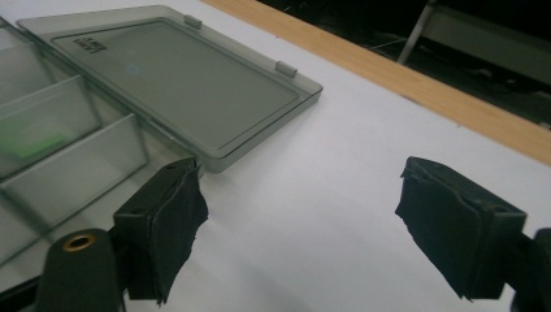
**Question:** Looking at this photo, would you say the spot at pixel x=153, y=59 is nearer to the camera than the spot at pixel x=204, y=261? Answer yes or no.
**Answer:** No.

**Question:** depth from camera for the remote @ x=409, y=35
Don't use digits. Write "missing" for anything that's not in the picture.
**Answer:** missing

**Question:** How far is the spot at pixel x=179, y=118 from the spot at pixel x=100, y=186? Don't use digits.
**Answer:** Seven centimetres.

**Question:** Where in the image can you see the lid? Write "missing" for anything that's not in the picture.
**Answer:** x=176, y=78

